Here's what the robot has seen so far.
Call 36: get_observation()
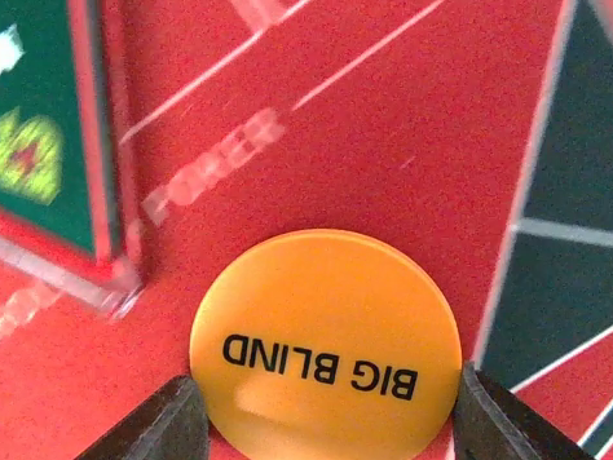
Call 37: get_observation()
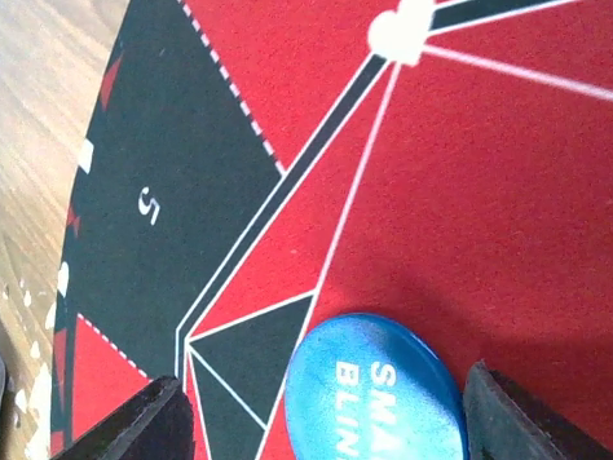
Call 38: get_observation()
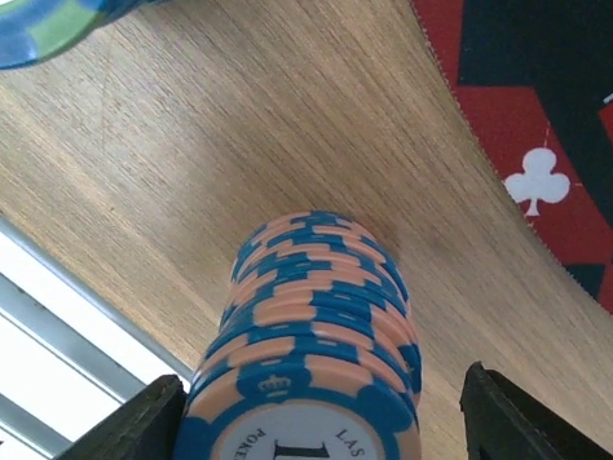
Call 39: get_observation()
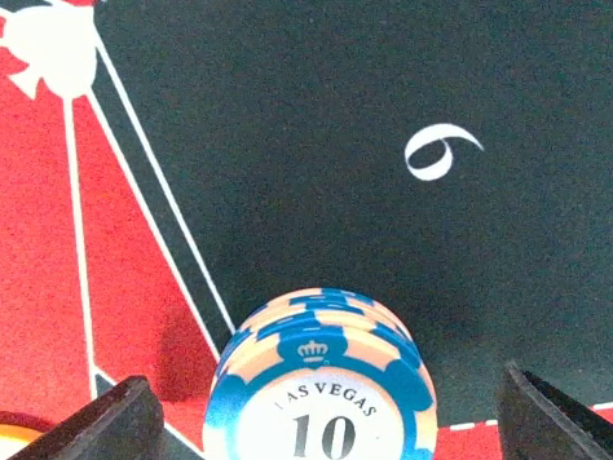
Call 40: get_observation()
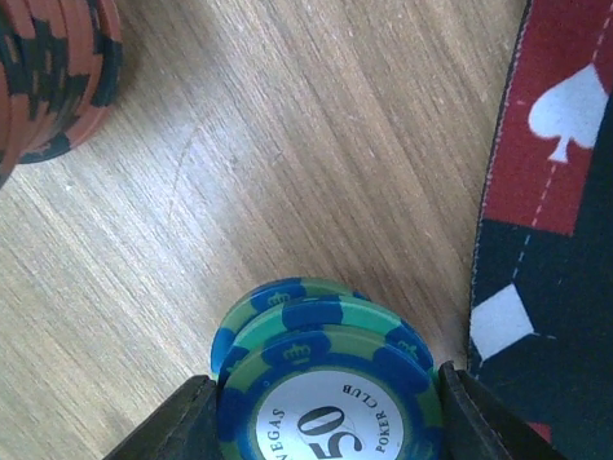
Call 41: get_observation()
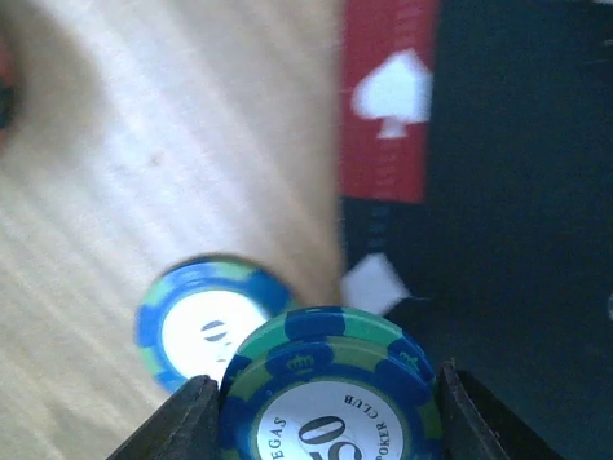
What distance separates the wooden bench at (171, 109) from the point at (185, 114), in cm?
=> 0.3 cm
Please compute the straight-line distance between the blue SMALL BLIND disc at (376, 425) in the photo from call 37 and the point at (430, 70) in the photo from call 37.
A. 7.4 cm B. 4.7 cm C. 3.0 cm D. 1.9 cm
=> A. 7.4 cm
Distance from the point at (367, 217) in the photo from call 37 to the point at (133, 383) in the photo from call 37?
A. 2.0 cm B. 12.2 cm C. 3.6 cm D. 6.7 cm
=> B. 12.2 cm
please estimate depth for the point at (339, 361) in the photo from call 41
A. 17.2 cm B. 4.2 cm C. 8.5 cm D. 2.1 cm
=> C. 8.5 cm
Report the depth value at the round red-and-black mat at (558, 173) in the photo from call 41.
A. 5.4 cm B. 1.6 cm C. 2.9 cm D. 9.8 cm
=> D. 9.8 cm
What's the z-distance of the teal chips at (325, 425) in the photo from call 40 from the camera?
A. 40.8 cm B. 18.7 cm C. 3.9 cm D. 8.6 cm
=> D. 8.6 cm
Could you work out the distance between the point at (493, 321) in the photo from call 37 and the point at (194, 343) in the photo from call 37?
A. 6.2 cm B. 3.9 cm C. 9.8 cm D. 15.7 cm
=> C. 9.8 cm
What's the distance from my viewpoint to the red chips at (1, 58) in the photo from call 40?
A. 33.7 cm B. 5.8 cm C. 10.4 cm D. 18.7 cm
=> B. 5.8 cm
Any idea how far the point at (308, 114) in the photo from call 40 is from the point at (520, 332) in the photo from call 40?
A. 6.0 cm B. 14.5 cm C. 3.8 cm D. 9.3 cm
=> A. 6.0 cm
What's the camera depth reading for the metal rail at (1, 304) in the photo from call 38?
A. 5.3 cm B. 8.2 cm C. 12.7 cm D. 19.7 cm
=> C. 12.7 cm
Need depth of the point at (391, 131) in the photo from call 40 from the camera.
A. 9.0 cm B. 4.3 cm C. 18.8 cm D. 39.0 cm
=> A. 9.0 cm
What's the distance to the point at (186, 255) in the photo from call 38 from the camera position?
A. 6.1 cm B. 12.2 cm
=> B. 12.2 cm
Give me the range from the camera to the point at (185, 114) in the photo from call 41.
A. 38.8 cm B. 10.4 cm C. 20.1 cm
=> B. 10.4 cm
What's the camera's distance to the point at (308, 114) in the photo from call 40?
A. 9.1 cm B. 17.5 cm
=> A. 9.1 cm
